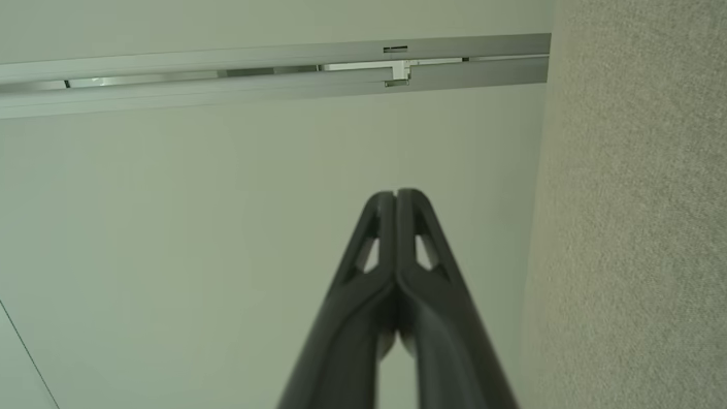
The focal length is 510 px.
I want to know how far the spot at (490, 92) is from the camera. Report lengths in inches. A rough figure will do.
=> 27 in
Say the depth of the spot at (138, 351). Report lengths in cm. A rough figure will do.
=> 89 cm
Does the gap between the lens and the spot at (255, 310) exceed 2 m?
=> No
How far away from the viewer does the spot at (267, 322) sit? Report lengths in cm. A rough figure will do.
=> 87 cm
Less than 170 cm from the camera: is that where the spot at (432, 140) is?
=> Yes
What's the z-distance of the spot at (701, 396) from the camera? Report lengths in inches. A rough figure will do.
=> 8 in
